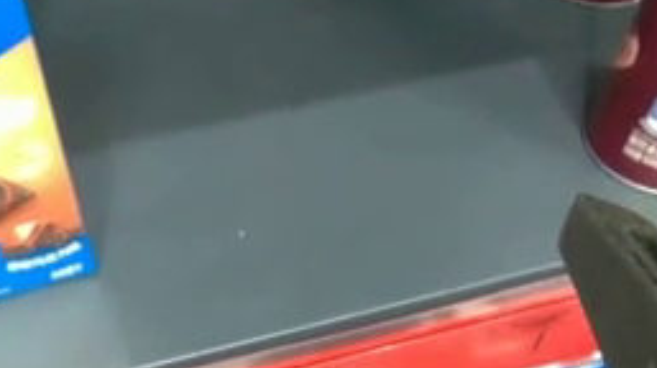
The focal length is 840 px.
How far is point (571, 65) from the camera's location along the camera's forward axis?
0.459 meters

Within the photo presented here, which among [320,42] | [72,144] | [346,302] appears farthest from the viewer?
[320,42]

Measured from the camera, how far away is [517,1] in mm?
492

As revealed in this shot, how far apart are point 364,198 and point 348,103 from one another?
0.062 m

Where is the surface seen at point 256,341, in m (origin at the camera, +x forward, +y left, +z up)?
(0.336, 0.029, -0.064)

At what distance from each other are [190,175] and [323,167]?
62 millimetres

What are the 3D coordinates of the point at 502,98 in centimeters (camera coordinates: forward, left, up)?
(44.0, -8.3, 4.0)

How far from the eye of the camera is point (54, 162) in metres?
0.294

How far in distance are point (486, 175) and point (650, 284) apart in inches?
11.70

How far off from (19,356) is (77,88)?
0.531 feet

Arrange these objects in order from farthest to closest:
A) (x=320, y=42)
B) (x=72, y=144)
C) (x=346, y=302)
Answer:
(x=320, y=42), (x=72, y=144), (x=346, y=302)

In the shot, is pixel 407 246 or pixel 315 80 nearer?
pixel 407 246

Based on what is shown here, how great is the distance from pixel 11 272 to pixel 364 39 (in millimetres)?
230

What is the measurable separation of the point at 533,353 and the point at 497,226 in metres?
0.057

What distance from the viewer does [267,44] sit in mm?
458

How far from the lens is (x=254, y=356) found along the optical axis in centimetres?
33.2

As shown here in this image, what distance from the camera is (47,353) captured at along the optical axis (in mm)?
321

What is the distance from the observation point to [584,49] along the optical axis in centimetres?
46.8

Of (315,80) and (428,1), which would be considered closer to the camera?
(315,80)

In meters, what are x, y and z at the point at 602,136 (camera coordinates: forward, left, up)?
(0.410, -0.120, 0.019)

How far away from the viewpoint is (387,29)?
18.51 inches

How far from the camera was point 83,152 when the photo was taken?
1.313 feet

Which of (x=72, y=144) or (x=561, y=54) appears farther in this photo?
(x=561, y=54)
